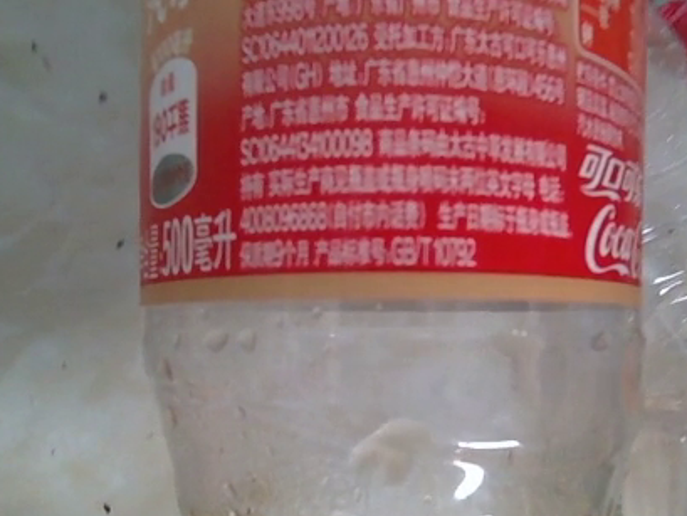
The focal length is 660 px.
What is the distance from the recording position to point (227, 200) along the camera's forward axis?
65 millimetres

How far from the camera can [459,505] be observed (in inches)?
2.38

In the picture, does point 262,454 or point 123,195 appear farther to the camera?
point 123,195

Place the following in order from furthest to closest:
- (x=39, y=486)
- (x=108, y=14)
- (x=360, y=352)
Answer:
(x=108, y=14) → (x=39, y=486) → (x=360, y=352)

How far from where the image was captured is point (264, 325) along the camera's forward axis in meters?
0.06

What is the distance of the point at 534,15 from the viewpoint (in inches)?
2.48

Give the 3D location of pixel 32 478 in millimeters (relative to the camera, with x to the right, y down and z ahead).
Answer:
(-83, 59, 178)

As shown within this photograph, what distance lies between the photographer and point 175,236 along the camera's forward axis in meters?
0.07

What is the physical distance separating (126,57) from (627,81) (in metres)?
0.16

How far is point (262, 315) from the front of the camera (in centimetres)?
6.4

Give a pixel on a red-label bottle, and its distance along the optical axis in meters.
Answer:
(390, 115), 0.060 meters

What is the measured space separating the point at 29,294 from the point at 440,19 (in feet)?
0.52

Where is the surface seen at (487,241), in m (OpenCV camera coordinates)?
(0.013, -0.002, 0.060)

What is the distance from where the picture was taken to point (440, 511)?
0.197 feet

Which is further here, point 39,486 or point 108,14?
point 108,14

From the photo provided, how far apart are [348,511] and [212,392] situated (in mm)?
18

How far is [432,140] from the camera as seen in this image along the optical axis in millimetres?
60
